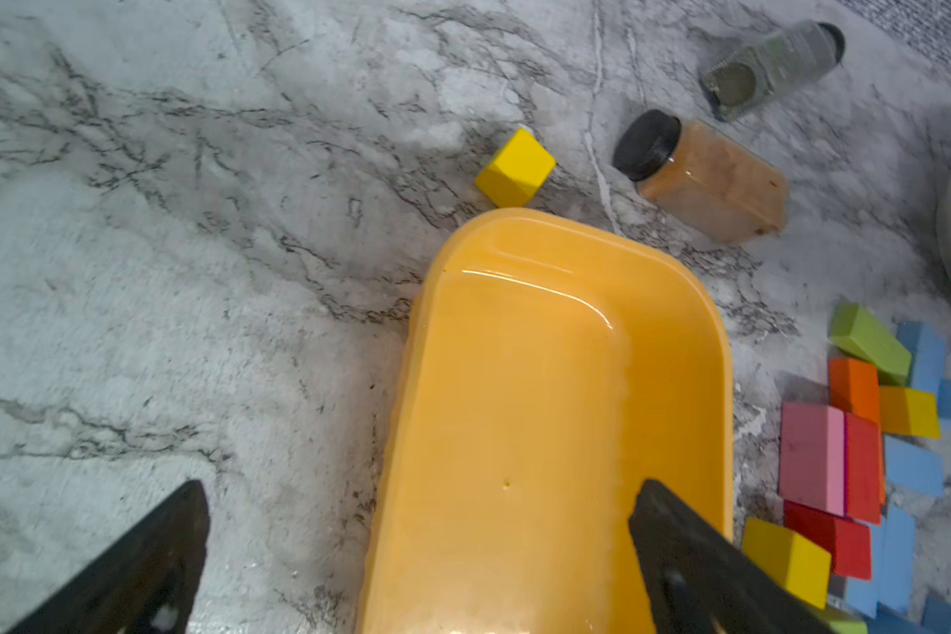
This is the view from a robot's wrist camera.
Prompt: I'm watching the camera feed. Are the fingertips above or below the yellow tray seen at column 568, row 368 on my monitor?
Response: Below

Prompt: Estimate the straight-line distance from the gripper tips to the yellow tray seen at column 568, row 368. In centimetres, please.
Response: 18.6 centimetres

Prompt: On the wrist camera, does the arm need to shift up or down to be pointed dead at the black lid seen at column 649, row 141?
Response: Up

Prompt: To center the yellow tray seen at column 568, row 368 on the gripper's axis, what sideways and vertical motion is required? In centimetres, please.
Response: Right 9.3 centimetres and down 8.3 centimetres

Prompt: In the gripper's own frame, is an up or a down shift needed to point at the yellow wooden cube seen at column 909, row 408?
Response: Down

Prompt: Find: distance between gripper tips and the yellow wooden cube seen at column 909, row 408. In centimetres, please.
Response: 39.5 centimetres

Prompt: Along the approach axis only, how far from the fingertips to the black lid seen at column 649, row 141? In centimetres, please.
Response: 20.5 centimetres

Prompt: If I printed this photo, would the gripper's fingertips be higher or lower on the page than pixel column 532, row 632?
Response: Higher

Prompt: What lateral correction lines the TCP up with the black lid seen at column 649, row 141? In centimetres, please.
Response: Right 14.7 centimetres

